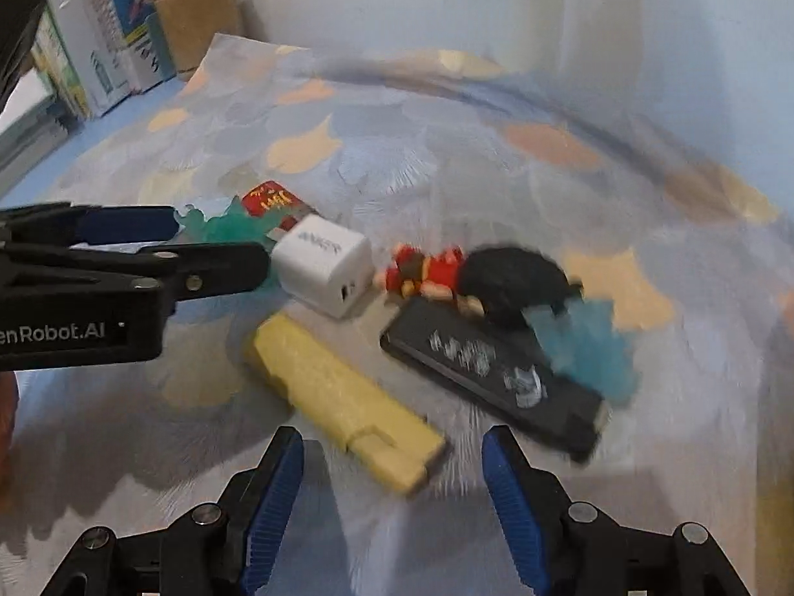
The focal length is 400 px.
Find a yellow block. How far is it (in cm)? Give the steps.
Location: (358, 416)
Edges: (321, 428), (364, 377)
Size in pixels = sqrt((364 - 321)^2 + (428 - 377)^2) = 67 px
Actual size ≈ 2.1 cm
Distance = focal length * actual size / size in pixels = 400 * 2.1 / 67 = 12.5 cm
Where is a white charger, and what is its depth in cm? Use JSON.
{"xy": [322, 262], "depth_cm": 13.5}
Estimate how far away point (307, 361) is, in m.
0.130
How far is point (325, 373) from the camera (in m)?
0.127
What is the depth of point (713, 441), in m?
0.111
